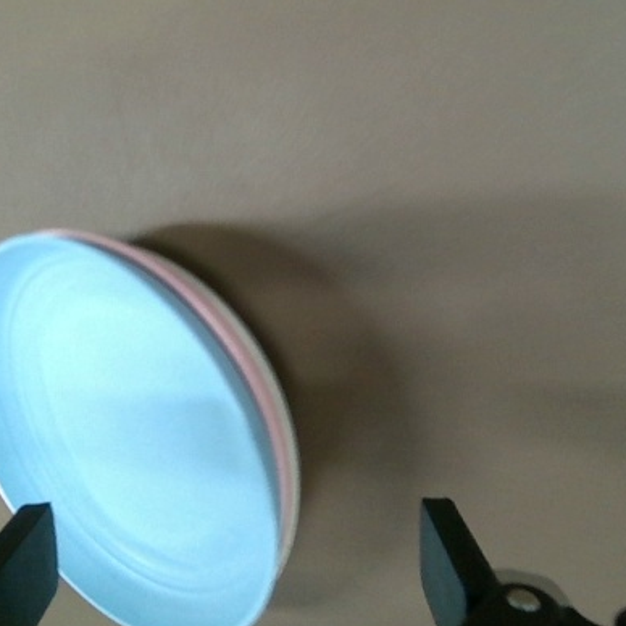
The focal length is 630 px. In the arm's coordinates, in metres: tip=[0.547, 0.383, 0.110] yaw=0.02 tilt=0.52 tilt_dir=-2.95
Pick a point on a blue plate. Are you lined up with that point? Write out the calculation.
Blue plate: at (123, 460)
Spot straight below the gripper: (377, 385)
Error right in the picture ~ -0.119 m
Error up in the picture ~ -0.051 m
Picture right, in the arm's axes = (cos(yaw), sin(yaw)) = (cos(0.02), sin(0.02)) = (1.000, 0.020)
Picture up, in the arm's axes = (-sin(yaw), cos(yaw)) = (-0.020, 1.000)
Move = error right * picture right + error up * picture up = -0.119 * (1.000, 0.020) + (-0.051) * (-0.020, 1.000) = (-0.118, -0.053) m
New position = tip + move = (0.547, 0.383) + (-0.118, -0.053) = (0.429, 0.330) m
Distance to move = sqrt((-0.118)**2 + (-0.053)**2) = 0.129 m
Lined up (within 0.02 m)? 0.129 >= 0.02, so no
